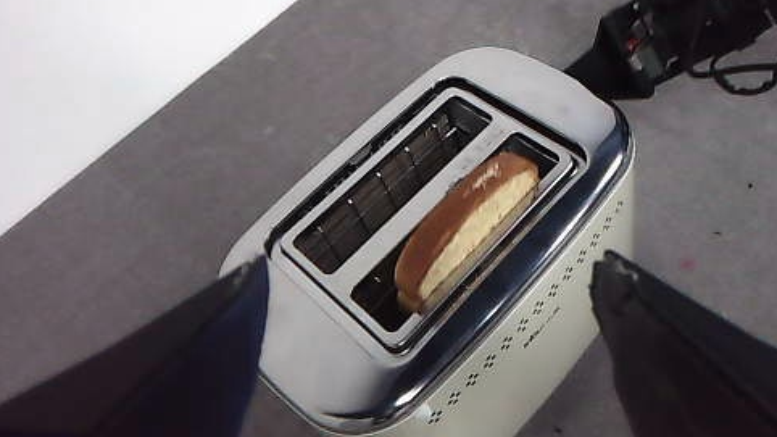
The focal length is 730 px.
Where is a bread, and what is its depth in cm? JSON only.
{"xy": [495, 192], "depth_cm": 39.6}
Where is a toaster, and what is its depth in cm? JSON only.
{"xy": [416, 395], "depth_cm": 35.8}
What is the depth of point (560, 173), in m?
0.42
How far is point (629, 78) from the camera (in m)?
0.56
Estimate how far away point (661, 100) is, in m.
0.66
